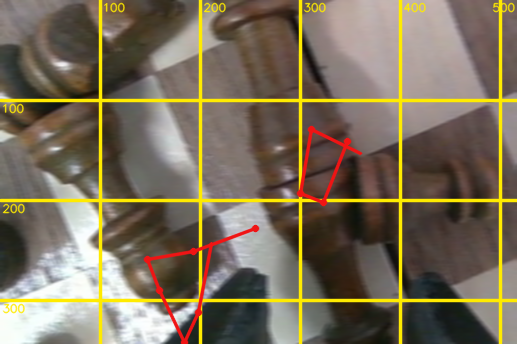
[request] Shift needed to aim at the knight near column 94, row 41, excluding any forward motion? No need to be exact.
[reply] left by 4 centimetres, then up by 4 centimetres
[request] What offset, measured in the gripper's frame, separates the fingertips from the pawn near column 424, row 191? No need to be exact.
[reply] right by 1 centimetre, then up by 2 centimetres, then forward by 1 centimetre
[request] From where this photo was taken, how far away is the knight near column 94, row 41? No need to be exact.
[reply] 9 centimetres
